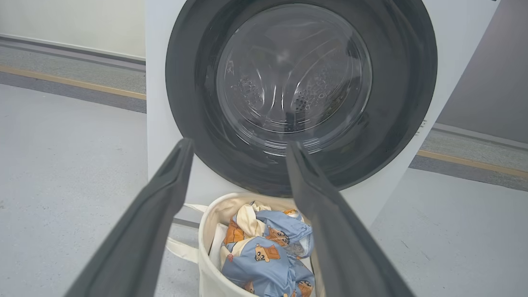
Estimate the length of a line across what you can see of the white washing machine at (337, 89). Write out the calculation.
True size ≈ 61.0 cm
Edges: (146, 89), (453, 89)
Size in the image = 453 − 146 = 307 px
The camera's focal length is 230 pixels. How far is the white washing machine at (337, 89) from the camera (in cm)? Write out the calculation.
Depth = focal length × true size / size in the image = 230 × 61.0 / 307 = 45.7 cm
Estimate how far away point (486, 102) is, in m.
1.331
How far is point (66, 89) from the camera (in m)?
1.246
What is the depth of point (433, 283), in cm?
65.2
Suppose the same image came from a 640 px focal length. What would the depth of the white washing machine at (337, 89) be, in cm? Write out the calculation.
Depth = focal length × true size / size in the image = 640 × 61.0 / 307 = 127.2 cm
